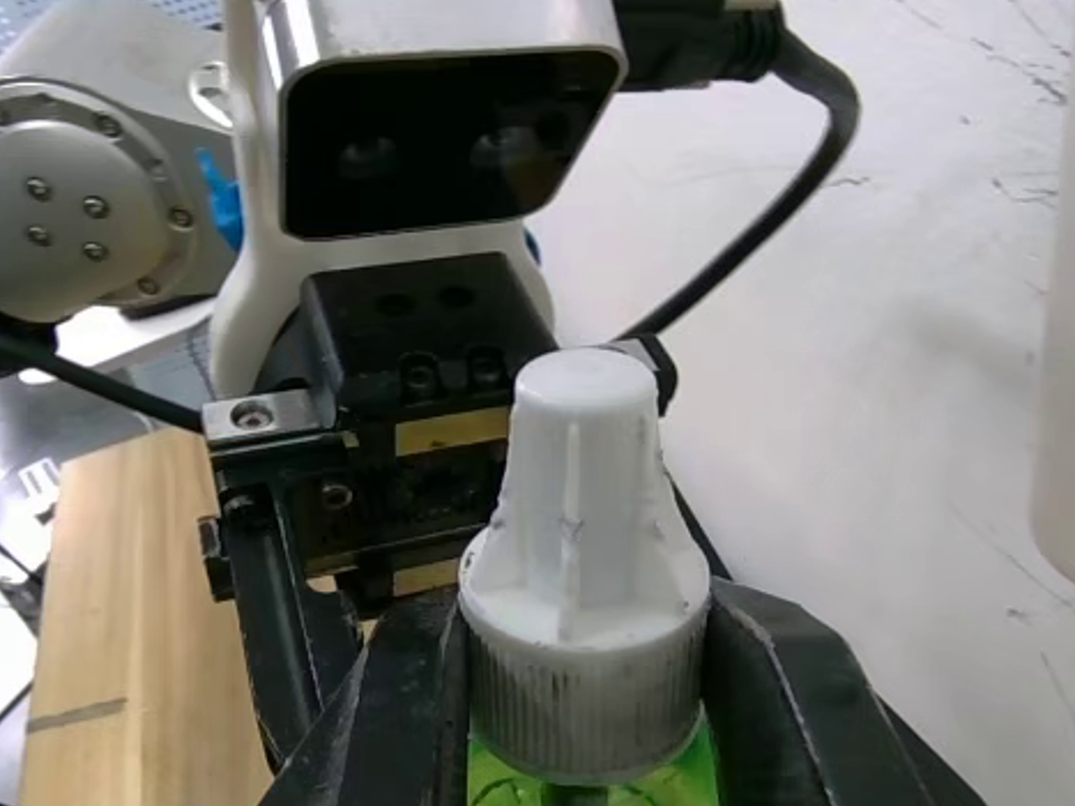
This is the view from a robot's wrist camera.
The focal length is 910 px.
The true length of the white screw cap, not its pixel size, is 44 millimetres.
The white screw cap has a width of 25 millimetres.
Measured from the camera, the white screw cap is 84 millimetres away.
